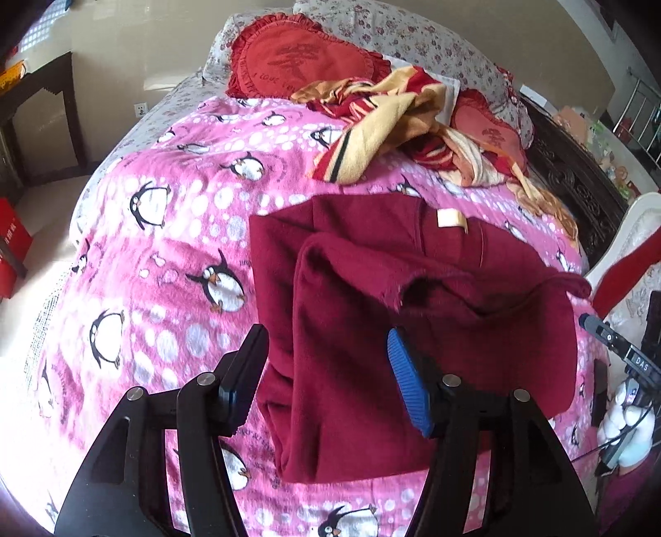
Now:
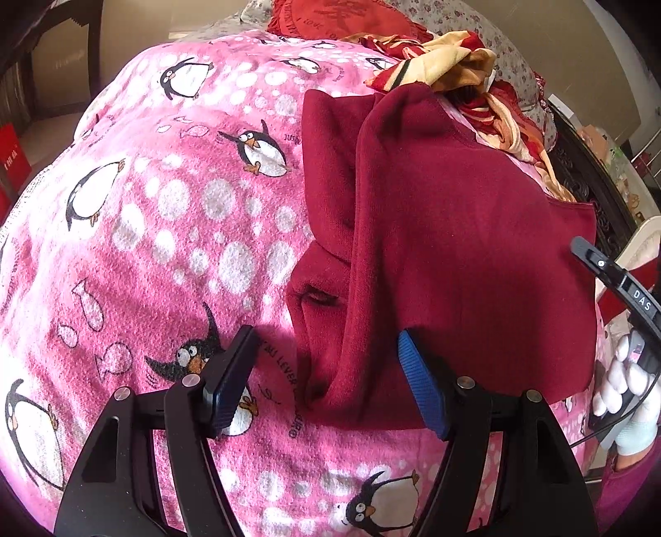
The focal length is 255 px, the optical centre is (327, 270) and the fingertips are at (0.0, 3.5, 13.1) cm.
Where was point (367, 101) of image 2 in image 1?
[306, 208]
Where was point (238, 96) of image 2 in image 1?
[195, 227]
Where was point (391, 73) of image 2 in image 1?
[331, 156]
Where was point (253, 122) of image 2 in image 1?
[212, 252]
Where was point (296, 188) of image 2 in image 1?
[253, 317]
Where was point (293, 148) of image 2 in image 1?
[247, 273]
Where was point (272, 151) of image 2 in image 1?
[230, 282]
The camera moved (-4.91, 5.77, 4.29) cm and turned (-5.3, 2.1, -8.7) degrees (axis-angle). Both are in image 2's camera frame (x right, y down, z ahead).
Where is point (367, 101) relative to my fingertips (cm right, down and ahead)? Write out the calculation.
Same point in image 1: (306, 208)
Lens distortion: too large to triangulate
Estimated depth: about 16.4 cm
Right of the camera: about 3.2 cm
Down from the camera: about -13.1 cm
From the fingertips = (right, down, depth) - fingertips = (3.2, -13.1, 16.4) - (0.0, 3.5, 13.1) = (3.2, -16.6, 3.3) cm
Between the fingers? no
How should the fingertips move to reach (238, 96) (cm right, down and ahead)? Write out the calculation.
Same point in image 1: (195, 227)
Lens distortion: too large to triangulate
Estimated depth: about 15.5 cm
Right of the camera: about -6.9 cm
Down from the camera: about -13.5 cm
From the fingertips = (right, down, depth) - fingertips = (-6.9, -13.5, 15.5) - (0.0, 3.5, 13.1) = (-6.9, -17.0, 2.4) cm
Between the fingers? no
